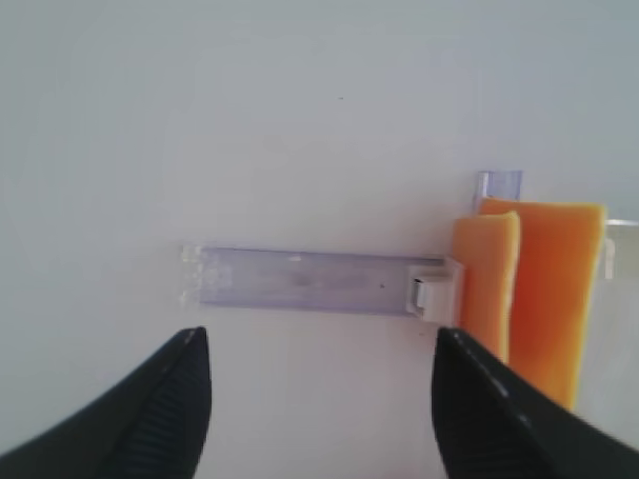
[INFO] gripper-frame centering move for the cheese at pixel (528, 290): right: 9.0 cm / down: 3.5 cm
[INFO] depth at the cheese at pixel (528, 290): 22.4 cm
